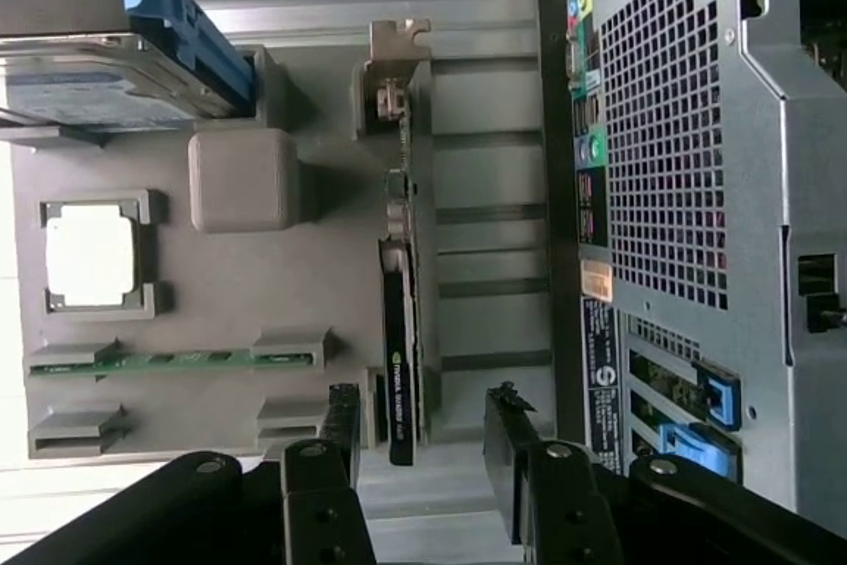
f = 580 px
Does the width of the grey block near column 244, row 168 exceed 3 inches? True or false?
False.
In this picture, how far from the camera is the grey block near column 244, row 168?
6.4 inches.
